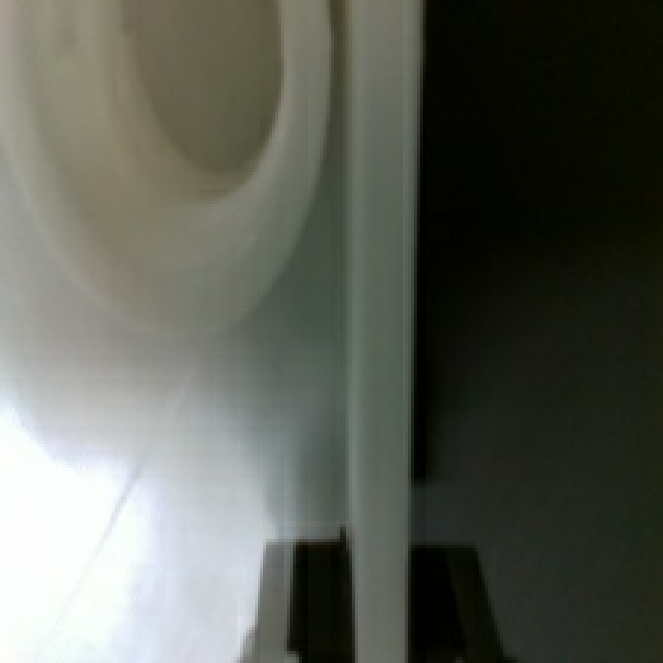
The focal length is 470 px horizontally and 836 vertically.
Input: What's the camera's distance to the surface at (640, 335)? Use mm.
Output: 101mm.
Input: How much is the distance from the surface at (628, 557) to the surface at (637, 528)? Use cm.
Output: 0.5cm.
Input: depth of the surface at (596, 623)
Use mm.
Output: 115mm.
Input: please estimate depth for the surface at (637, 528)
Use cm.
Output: 11.0cm.
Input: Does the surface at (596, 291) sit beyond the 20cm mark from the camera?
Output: No.
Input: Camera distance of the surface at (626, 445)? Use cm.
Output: 10.6cm.
